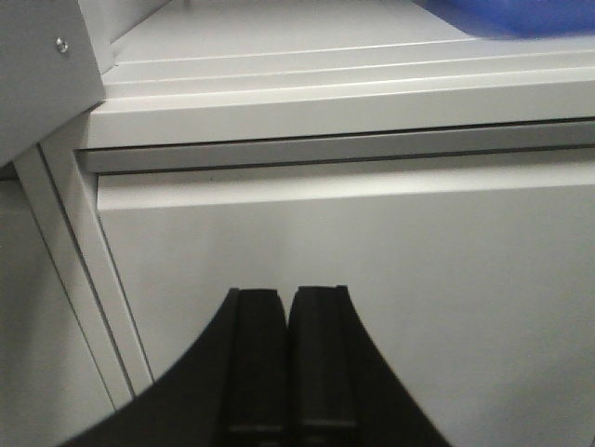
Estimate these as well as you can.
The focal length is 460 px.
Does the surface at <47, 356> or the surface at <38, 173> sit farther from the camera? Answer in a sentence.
Measured from the camera, the farther of the surface at <47, 356> and the surface at <38, 173> is the surface at <47, 356>.

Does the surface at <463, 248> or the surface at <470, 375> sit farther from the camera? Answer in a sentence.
Measured from the camera, the farther of the surface at <463, 248> and the surface at <470, 375> is the surface at <470, 375>.

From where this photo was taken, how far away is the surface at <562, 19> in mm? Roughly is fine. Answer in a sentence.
The distance between the camera and the surface at <562, 19> comes out to 309 millimeters.

